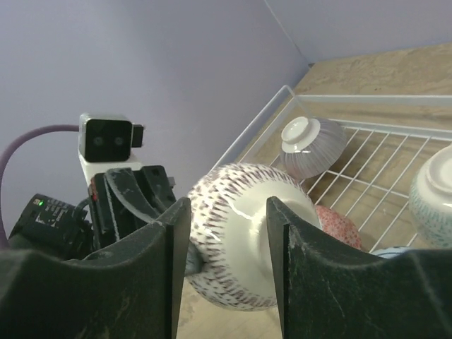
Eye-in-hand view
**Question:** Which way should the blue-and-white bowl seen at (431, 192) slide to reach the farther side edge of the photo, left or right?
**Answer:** Left.

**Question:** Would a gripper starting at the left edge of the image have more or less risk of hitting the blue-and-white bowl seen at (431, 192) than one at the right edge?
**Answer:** Less.

